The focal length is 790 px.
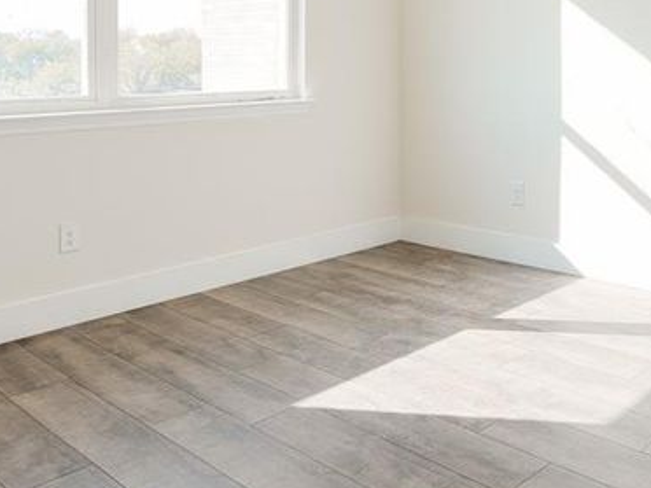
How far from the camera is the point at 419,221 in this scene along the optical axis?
485 cm

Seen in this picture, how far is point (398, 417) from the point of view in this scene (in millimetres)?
2603

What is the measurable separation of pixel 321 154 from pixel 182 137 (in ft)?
2.90

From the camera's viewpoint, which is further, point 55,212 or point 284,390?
point 55,212

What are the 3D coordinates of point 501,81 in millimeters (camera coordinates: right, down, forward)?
(970, -895, 4224)

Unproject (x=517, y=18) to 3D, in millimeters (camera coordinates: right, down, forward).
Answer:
(1029, -1211, 4066)

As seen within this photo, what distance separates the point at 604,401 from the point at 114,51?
2510 mm

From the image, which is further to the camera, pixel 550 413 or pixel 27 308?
pixel 27 308

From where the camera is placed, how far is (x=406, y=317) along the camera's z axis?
139 inches

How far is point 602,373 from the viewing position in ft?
9.27

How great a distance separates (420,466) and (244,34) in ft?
8.50

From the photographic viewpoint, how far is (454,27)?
14.4ft

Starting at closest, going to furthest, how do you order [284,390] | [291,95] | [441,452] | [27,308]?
1. [441,452]
2. [284,390]
3. [27,308]
4. [291,95]

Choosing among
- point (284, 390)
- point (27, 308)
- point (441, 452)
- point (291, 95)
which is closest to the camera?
point (441, 452)

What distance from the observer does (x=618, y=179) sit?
3.77 meters

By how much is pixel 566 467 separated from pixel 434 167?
8.82ft

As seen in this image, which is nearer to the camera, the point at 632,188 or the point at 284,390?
the point at 284,390

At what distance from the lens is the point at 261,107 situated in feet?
13.5

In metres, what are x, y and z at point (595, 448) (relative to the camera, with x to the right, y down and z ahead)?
(0.79, 0.59, 2.32)

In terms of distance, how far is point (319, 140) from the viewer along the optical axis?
4.45 m

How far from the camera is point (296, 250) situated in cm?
442

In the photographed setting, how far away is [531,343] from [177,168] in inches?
72.6

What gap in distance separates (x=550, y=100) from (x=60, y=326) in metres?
2.54
